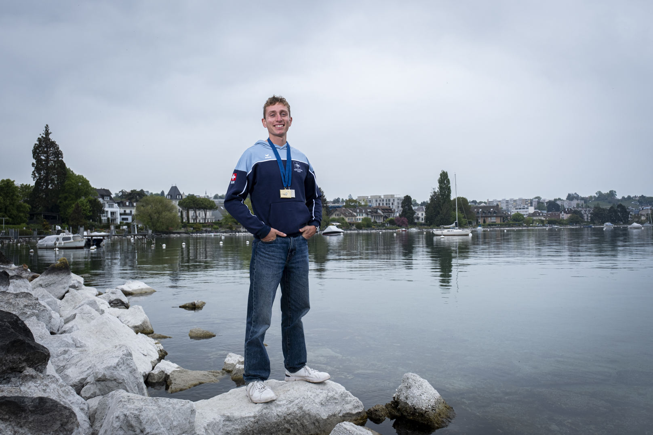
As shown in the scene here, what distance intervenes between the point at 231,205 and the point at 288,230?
56cm

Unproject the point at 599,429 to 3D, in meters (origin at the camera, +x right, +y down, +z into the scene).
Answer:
(2.68, 2.08, 4.47)

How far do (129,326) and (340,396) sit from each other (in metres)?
5.53

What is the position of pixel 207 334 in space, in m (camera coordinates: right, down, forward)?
(-2.27, 2.23, 8.70)

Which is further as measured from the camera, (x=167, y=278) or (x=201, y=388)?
(x=167, y=278)

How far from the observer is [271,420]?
411 cm

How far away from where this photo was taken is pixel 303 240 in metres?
4.30

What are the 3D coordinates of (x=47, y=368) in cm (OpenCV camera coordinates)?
(-254, 138, 416)

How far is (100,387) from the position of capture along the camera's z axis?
176 inches

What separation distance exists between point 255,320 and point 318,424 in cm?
118

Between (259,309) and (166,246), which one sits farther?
(166,246)

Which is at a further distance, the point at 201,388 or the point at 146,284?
the point at 146,284

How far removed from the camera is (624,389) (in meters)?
5.42

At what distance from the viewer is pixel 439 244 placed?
161ft

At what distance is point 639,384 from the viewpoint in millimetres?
5582

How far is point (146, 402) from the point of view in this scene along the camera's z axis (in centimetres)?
342

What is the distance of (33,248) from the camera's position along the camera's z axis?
47562 millimetres

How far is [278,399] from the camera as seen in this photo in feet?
13.9

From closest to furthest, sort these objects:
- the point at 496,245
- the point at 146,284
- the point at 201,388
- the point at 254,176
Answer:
the point at 254,176 → the point at 201,388 → the point at 146,284 → the point at 496,245

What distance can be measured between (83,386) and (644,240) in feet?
189

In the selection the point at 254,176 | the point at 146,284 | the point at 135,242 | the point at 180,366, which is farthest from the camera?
the point at 135,242

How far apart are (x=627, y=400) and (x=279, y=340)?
5193mm

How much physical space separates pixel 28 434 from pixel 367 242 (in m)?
54.9
